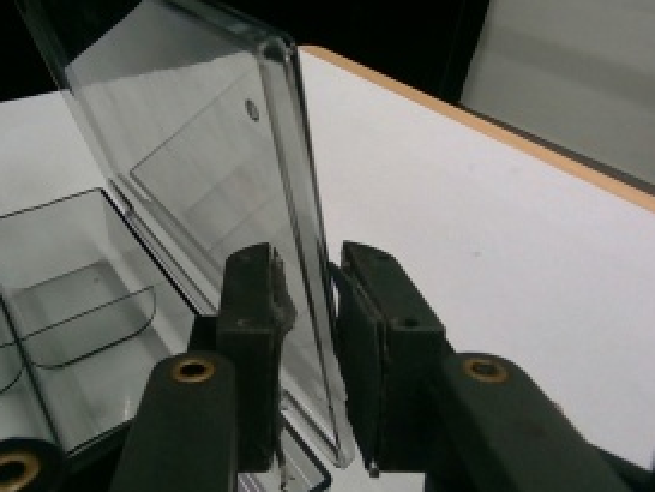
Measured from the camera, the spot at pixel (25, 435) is 0.19 m away.
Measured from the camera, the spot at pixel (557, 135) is 1.64 m away.
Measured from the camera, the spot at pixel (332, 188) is 0.35 m away.
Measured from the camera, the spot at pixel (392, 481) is 0.19 m away.
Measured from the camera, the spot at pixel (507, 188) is 0.37 m away.
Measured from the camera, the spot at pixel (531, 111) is 1.66 m away.
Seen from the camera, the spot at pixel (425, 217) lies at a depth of 0.33 m.
